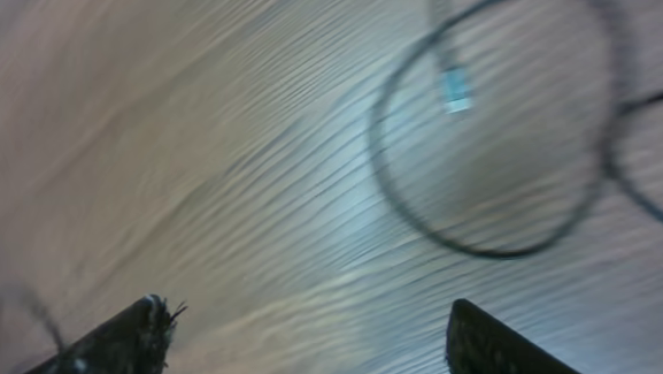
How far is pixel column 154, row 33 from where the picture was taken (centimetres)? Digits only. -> 31.7
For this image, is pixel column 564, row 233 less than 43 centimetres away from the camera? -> yep
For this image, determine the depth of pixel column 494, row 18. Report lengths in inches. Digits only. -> 9.9
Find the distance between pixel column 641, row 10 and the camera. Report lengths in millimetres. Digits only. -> 230
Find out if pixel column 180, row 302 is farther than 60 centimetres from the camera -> nope
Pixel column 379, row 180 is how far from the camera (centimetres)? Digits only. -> 28.1
